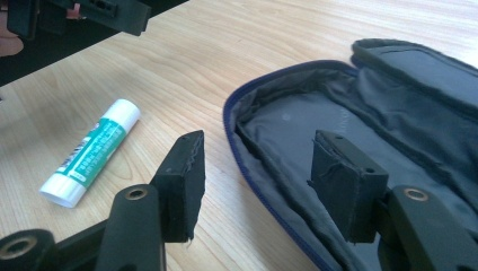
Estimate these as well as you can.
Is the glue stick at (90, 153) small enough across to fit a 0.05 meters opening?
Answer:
yes
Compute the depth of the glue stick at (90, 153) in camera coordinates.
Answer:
It's about 18.7 centimeters away.
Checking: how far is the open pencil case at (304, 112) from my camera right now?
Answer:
It's roughly 20.7 centimeters from the lens.
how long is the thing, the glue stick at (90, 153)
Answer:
Somewhere around 9.7 centimeters.
